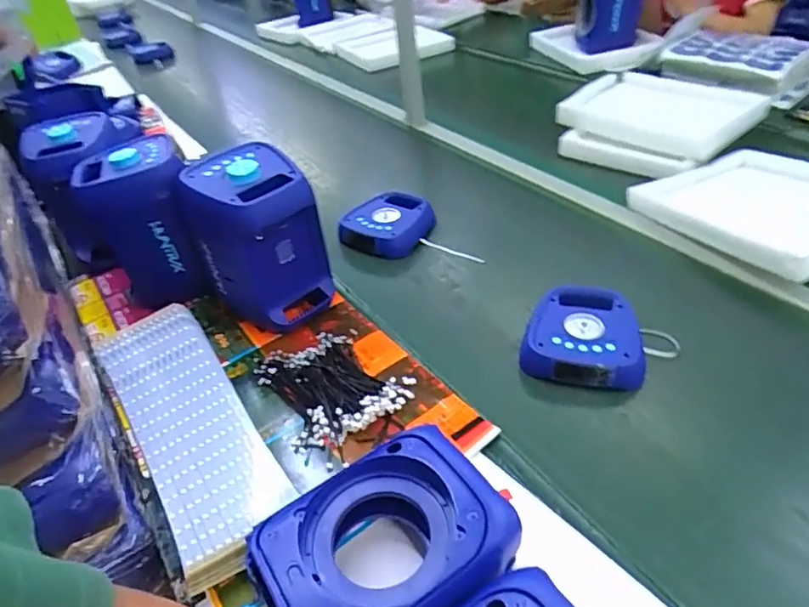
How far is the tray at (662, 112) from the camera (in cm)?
121.6
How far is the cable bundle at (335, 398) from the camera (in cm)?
75.5
